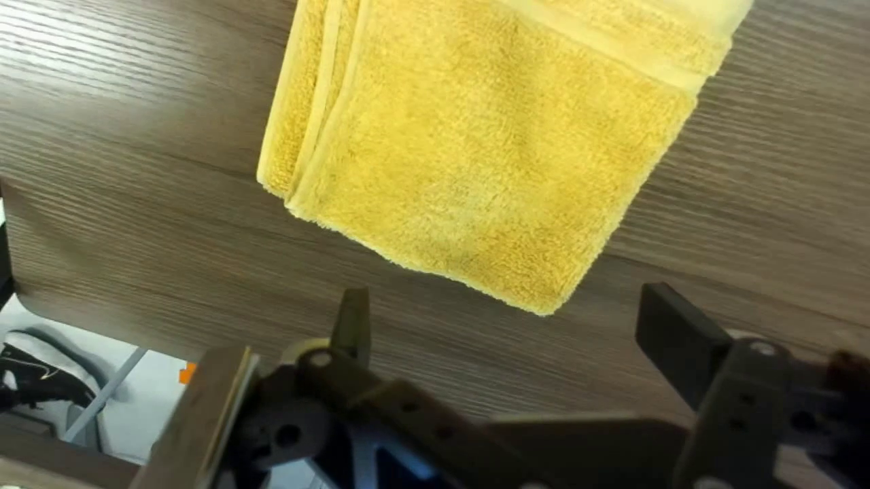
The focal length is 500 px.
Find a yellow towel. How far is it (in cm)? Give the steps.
Position in the image: (472, 131)
Endpoints: (260, 157), (660, 157)
Size in the image = 660 − 260 = 400 px
Actual size ≈ 19.4 cm
Depth = focal length × actual size ÷ size in the image = 500 × 19.4 ÷ 400 = 24.2 cm
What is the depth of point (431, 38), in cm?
22.1
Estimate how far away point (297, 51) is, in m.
0.236
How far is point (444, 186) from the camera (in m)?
0.246
